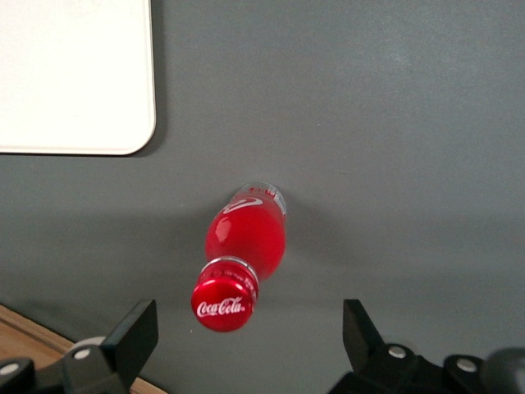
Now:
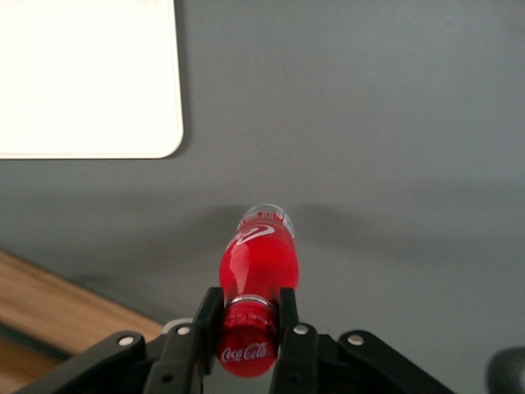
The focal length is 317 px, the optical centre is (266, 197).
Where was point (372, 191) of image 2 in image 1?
[392, 205]
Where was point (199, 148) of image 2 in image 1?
[176, 145]
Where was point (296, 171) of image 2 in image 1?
[296, 176]
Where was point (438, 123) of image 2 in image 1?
[477, 120]
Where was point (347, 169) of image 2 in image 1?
[361, 176]
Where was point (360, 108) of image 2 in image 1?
[378, 99]
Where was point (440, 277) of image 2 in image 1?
[479, 319]
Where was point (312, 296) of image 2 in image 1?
[313, 338]
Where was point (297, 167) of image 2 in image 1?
[297, 172]
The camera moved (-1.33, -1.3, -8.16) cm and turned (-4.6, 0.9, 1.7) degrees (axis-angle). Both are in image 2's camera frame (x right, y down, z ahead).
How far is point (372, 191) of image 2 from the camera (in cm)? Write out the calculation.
In image 1: (392, 205)
Lens distortion: small
With the camera's turn undone = (392, 205) rotated by (4.6, -0.9, -1.7) degrees = (386, 176)
Disparity in y = 176 - 191 = -15 px
Pixels from centre = 176 - 197 = -21 px
Depth = (focal length · move down - pixels from centre · move ahead) / disparity = (317 · (-1.3) - (-21) · (-8.16)) / (-15) = (-412.1 - 171.36) / (-15) = -583.46 / (-15) = 38.9 cm
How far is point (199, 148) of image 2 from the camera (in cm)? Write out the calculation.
In image 1: (176, 145)
Lens distortion: small
With the camera's turn undone = (176, 145) rotated by (4.6, -0.9, -1.7) degrees = (167, 121)
Disparity in x = 167 - 199 = -32 px
Pixels from centre = 167 - 266 = -99 px
Depth = (focal length · move right - pixels from centre · move ahead) / disparity = (317 · (-1.33) - (-99) · (-8.16)) / (-32) = (-421.61 - 807.84) / (-32) = -1229.45 / (-32) = 38.4 cm
